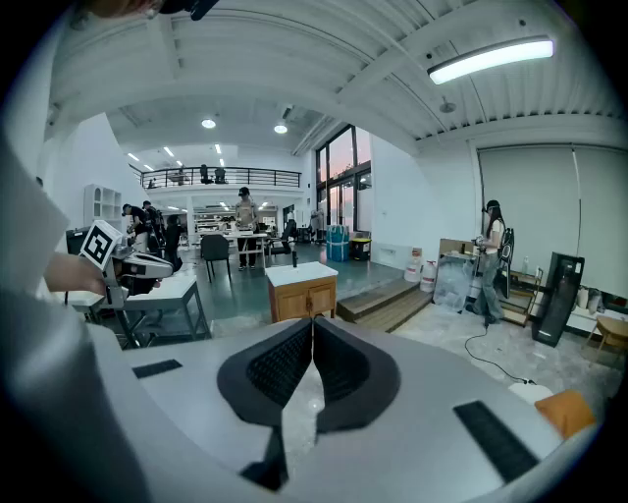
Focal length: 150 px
pixel (332, 265) observed depth (m):
3.33
pixel (214, 129) depth (from camera) (m):
4.71
pixel (235, 175) to pixel (252, 118) depth separation (m):
1.72
nearer to lens (pixel (193, 253) / pixel (387, 177)):
pixel (387, 177)
pixel (236, 261) depth value (m):
3.58
distance from pixel (214, 129) to pixel (387, 177) (m):
7.16
